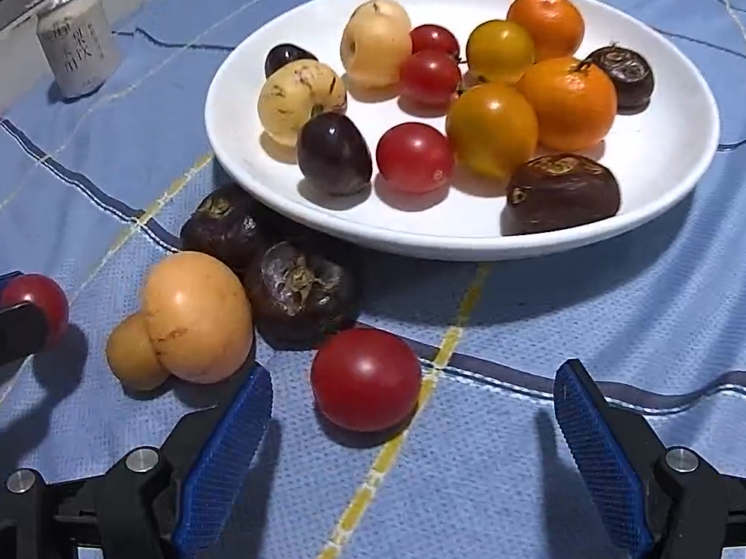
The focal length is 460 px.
If someone looked at this image through the back of the sheet, on which side of the red tomato near [364, 373] would they see the dark wrinkled fruit near [552, 191], left or right? left
When shrinking the frame from the left edge only, which survives the crop longest, the red tomato near [364, 373] or the dark wrinkled fruit near [552, 191]? the dark wrinkled fruit
Would shoving the white plate near [660, 149] rightward bring it closer to the middle of the picture? no
